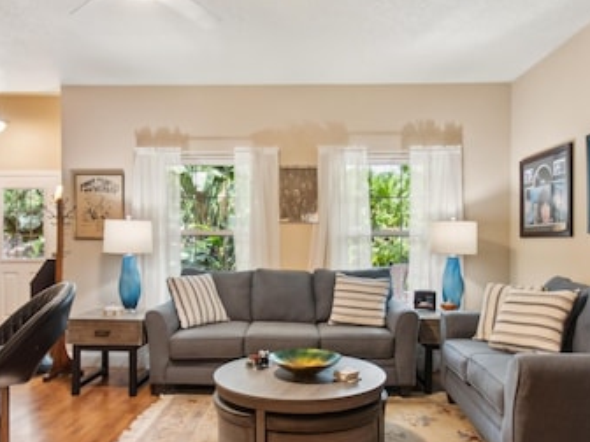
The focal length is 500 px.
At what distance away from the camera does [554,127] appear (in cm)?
389

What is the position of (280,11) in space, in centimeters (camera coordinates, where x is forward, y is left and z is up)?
(319, 10, 132)

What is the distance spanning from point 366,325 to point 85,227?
2.78 m

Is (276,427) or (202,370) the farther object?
(202,370)

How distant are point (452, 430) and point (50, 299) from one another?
2.44 meters

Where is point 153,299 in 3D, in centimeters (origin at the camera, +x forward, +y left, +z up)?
(462, 133, -74)

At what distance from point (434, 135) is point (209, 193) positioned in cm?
218

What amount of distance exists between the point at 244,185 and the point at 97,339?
72.8 inches

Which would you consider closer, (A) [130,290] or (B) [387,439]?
(B) [387,439]

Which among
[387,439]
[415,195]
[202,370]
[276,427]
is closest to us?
[276,427]

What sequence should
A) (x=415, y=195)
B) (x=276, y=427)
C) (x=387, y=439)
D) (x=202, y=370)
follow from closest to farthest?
(x=276, y=427), (x=387, y=439), (x=202, y=370), (x=415, y=195)

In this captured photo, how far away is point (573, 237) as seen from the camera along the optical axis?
361cm

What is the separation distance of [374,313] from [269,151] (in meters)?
1.78

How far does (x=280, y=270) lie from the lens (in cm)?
444

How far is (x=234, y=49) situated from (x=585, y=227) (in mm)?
2841

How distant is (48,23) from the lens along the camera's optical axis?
11.0ft

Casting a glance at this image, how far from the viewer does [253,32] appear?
3517mm

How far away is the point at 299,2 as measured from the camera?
3.07m

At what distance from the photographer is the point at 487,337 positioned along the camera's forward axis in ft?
10.9

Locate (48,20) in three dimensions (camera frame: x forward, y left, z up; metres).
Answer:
(3.31, 1.62, 1.32)

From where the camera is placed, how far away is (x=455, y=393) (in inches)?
127

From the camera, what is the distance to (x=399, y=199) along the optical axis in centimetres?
471
